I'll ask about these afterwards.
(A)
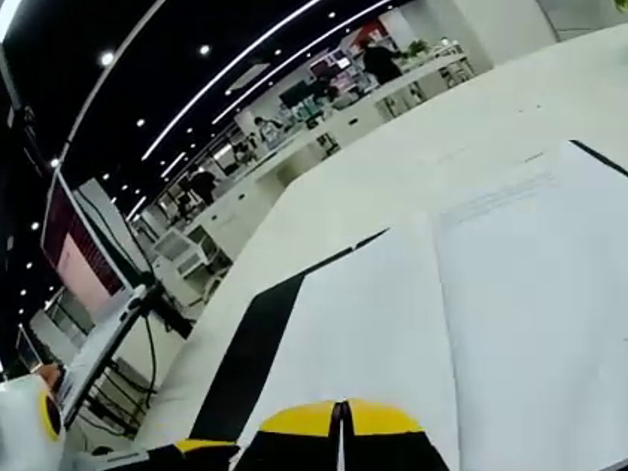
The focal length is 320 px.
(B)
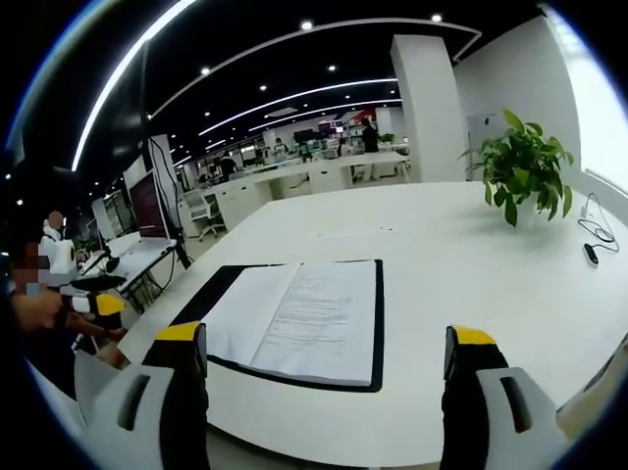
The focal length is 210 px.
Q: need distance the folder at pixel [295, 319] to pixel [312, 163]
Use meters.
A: Around 2.975m.
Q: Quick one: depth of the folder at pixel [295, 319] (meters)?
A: 0.355m, roughly.
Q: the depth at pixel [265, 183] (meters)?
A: 2.881m or so.
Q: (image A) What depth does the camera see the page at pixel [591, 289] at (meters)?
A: That's 0.125m.
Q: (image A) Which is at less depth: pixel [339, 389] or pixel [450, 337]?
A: Pixel [450, 337] sits closer.
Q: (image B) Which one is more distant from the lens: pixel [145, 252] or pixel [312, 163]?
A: Pixel [312, 163] is further away.
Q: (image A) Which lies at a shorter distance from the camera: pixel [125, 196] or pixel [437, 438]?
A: I'd say pixel [437, 438].
